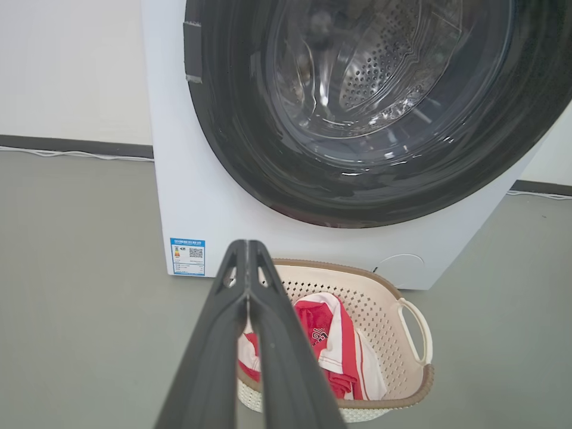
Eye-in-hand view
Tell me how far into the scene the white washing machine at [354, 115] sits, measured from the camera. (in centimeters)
I'd say 43.7 centimeters.
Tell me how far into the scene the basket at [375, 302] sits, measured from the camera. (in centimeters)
I'd say 51.8 centimeters.
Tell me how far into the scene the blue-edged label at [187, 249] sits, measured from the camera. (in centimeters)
I'd say 57.1 centimeters.
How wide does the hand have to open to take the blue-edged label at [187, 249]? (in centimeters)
I'd put it at 6.5 centimeters.
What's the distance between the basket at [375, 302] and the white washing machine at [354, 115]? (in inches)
Roughly 12.9 inches in a straight line.
